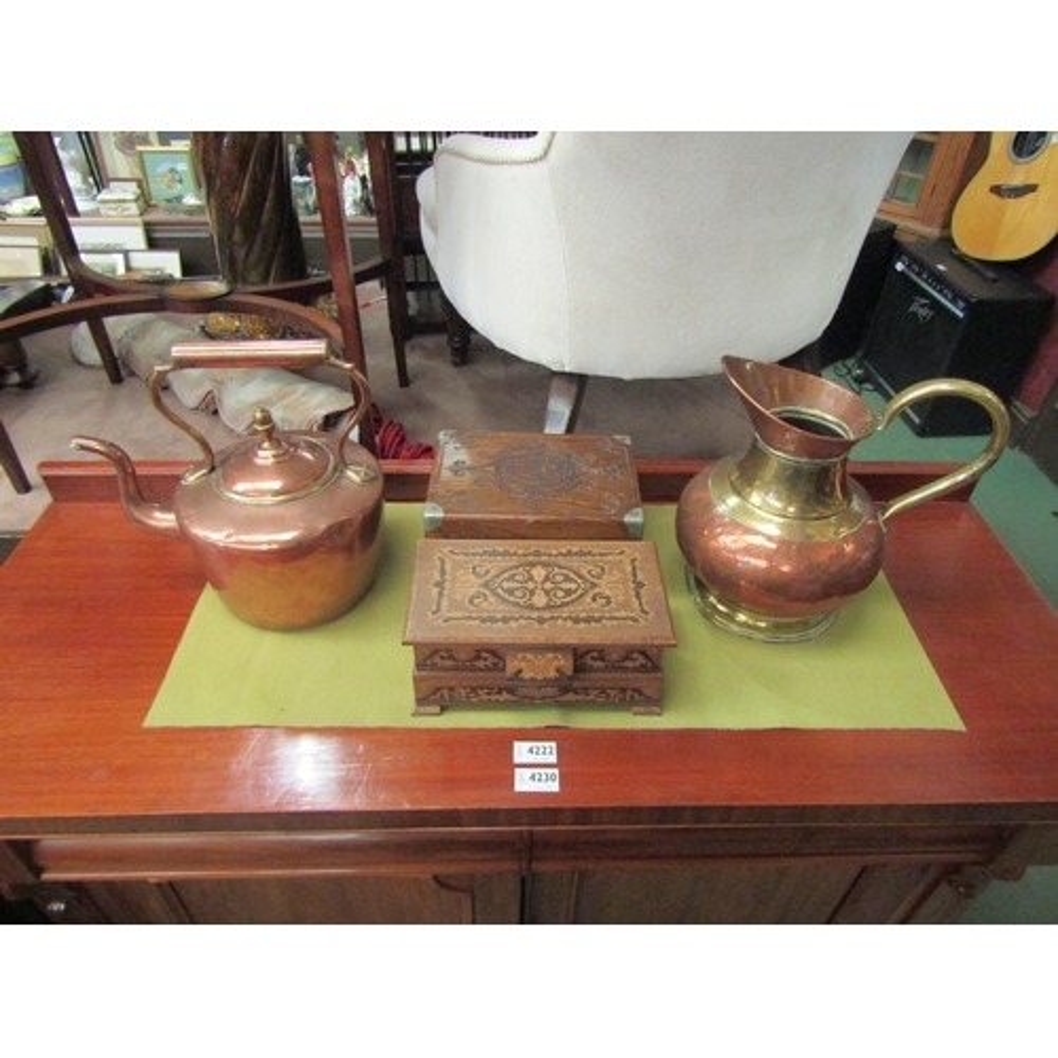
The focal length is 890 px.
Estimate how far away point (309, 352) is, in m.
0.916
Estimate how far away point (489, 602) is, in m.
0.904
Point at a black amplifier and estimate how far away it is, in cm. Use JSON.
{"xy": [953, 333], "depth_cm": 204.4}
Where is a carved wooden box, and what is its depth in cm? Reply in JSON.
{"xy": [538, 625], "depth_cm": 88.3}
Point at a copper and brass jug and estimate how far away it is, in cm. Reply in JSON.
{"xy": [800, 502], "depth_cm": 92.4}
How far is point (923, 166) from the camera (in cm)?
235.6
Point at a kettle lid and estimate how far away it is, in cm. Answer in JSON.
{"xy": [274, 466], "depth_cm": 92.9}
